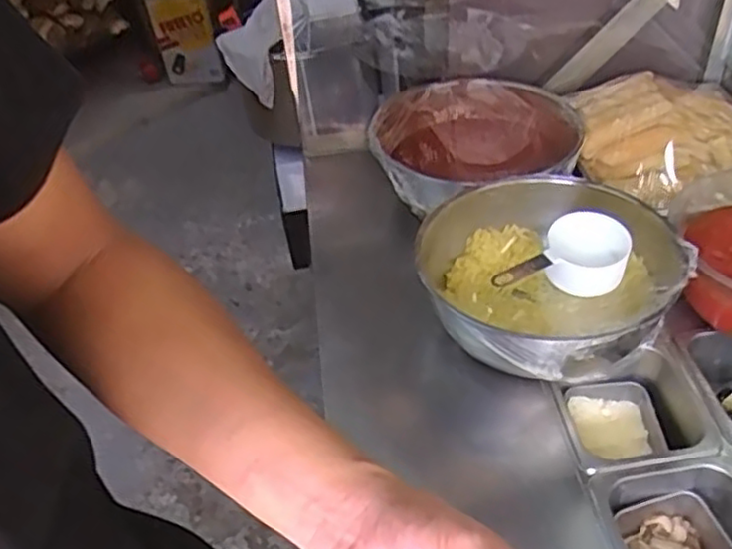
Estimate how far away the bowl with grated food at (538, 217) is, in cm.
82.2
